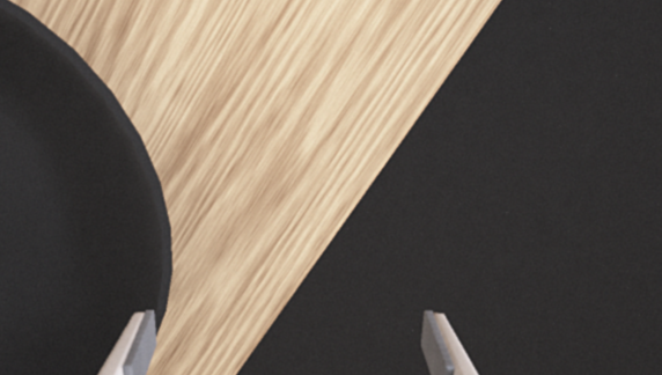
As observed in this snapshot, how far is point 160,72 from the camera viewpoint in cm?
19.8

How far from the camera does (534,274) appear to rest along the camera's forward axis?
46.13 inches

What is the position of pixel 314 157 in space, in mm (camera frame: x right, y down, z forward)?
(-6, -11, 212)

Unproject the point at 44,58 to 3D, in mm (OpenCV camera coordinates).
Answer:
(-86, -39, 172)

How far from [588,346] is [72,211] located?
1242mm

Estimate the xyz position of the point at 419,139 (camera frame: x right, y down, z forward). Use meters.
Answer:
(0.158, -0.087, 1.062)

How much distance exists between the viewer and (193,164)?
0.689 ft

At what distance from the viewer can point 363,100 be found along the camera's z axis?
0.674 feet

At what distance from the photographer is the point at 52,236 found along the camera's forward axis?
8.36 inches

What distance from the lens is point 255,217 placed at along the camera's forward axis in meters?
0.218

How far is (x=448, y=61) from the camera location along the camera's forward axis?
20.2 centimetres

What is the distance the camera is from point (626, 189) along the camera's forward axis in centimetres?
111.8

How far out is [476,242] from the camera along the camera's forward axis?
1.140 meters
